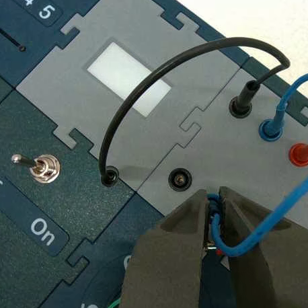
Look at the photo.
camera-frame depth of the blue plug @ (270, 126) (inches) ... 6
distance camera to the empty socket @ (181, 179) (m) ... 0.17
